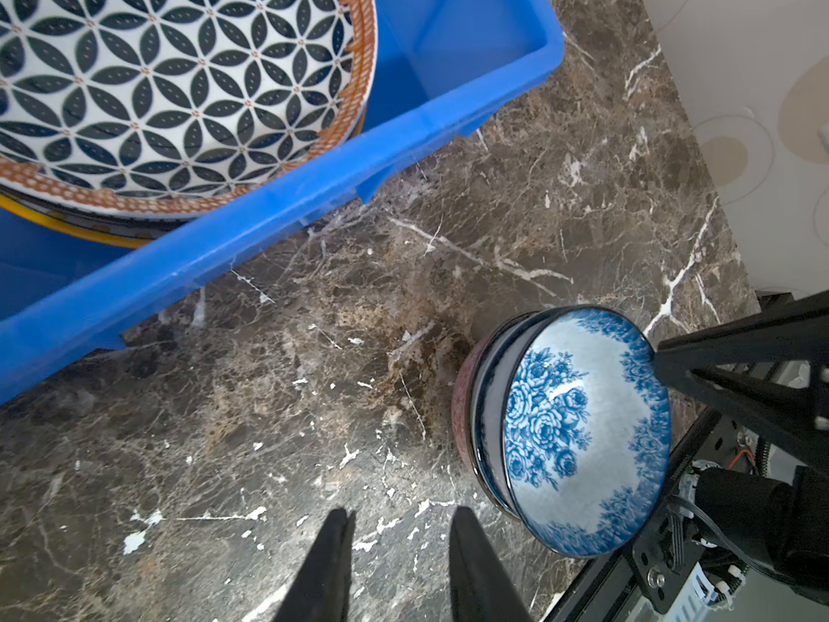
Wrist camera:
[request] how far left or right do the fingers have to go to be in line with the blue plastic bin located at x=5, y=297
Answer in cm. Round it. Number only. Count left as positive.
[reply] 18
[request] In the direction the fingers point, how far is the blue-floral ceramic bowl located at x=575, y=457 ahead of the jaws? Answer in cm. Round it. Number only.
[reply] 10
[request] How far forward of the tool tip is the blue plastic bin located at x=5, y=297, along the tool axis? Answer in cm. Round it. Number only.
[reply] 9
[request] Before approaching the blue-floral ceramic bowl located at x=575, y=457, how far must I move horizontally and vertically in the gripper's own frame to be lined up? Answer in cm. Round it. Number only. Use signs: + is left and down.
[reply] -11, 8
